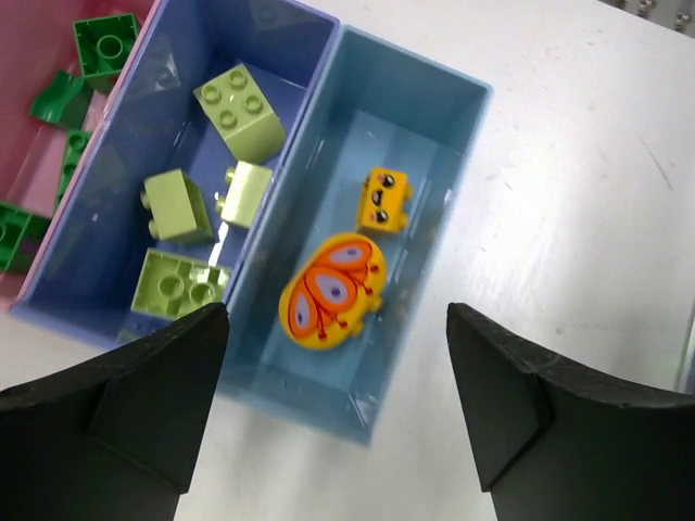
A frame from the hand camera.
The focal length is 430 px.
Before I do anything, I need to know how wide the small yellow face brick at (x=384, y=199) is. Roughly is fine. Tell me briefly.
=> Somewhere near 2 cm.
How far off is the light blue tray at (x=402, y=118) from the dark blue tray at (x=272, y=54)? Roughly is fine. Tell me briefly.
=> About 8 cm, straight-line.
What is the real-world size of the small yellow face brick at (x=384, y=199) at its longest? Roughly is fine. Answer in a sentence.
=> It's about 3 cm long.
Any idea how far the small yellow face brick at (x=384, y=199) is from the pink tray at (x=27, y=163)? Roughly is fine. Tell me briefly.
=> Roughly 20 cm in a straight line.
What is the depth value of the light blue tray at (x=402, y=118)? Roughly is fine. Tell me briefly.
=> Depth: 25 cm.
